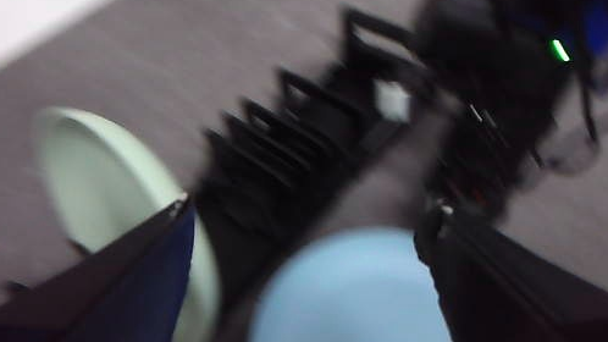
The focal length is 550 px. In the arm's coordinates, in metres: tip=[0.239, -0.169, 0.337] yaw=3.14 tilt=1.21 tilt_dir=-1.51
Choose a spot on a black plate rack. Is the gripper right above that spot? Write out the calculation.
Black plate rack: pixel (300, 137)
Spot straight below the gripper: below the picture
Gap right in the picture ≈ -0.052 m
Gap up in the picture ≈ 0.265 m
Picture right, in the arm's axes = (cos(yaw), sin(yaw)) = (cos(3.14), sin(3.14)) = (-1.000, 0.002)
Picture up, in the arm's axes = (-sin(yaw), cos(yaw)) = (-0.002, -1.000)
Move = gap right · picture right + gap up · picture up = -0.052 · (-1.000, 0.002) + 0.265 · (-0.002, -1.000) = (0.051, -0.265) m
New position = tip + move = (0.239, -0.169) + (0.051, -0.265) = (0.290, -0.434) m
Length of the move = √(0.051² + (-0.265)²) = 0.270 m
Lined up (within 0.02 m)? 0.270 ≥ 0.02, so no
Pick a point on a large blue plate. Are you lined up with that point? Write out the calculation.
Large blue plate: pixel (355, 320)
Spot straight below the gripper: below the picture
Gap right in the picture ≈ -0.024 m
Gap up in the picture ≈ 0.136 m
Picture right, in the arm's axes = (cos(yaw), sin(yaw)) = (cos(3.14), sin(3.14)) = (-1.000, 0.002)
Picture up, in the arm's axes = (-sin(yaw), cos(yaw)) = (-0.002, -1.000)
Move = gap right · picture right + gap up · picture up = -0.024 · (-1.000, 0.002) + 0.136 · (-0.002, -1.000) = (0.024, -0.136) m
New position = tip + move = (0.239, -0.169) + (0.024, -0.136) = (0.263, -0.305) m
Length of the move = √(0.024² + (-0.136)²) = 0.138 m
Lined up (within 0.02 m)? 0.138 ≥ 0.02, so no
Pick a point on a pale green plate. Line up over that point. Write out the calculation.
Pale green plate: pixel (106, 186)
Spot straight below the gripper: below the picture
Gap right in the picture ≈ -0.203 m
Gap up in the picture ≈ 0.208 m
Picture right, in the arm's axes = (cos(yaw), sin(yaw)) = (cos(3.14), sin(3.14)) = (-1.000, 0.002)
Picture up, in the arm's axes = (-sin(yaw), cos(yaw)) = (-0.002, -1.000)
Move = gap right · picture right + gap up · picture up = -0.203 · (-1.000, 0.002) + 0.208 · (-0.002, -1.000) = (0.203, -0.208) m
New position = tip + move = (0.239, -0.169) + (0.203, -0.208) = (0.442, -0.377) m
Length of the move = √(0.203² + (-0.208)²) = 0.291 m
Lined up already (within 0.02 m)? 0.291 ≥ 0.02, so no
